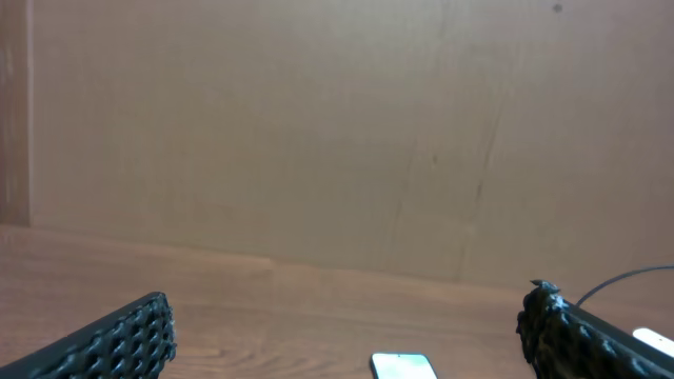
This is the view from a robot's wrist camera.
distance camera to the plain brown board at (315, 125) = 605mm
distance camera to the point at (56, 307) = 431mm
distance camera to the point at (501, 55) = 590mm
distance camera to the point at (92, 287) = 482mm
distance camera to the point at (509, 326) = 549mm
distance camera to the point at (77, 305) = 441mm
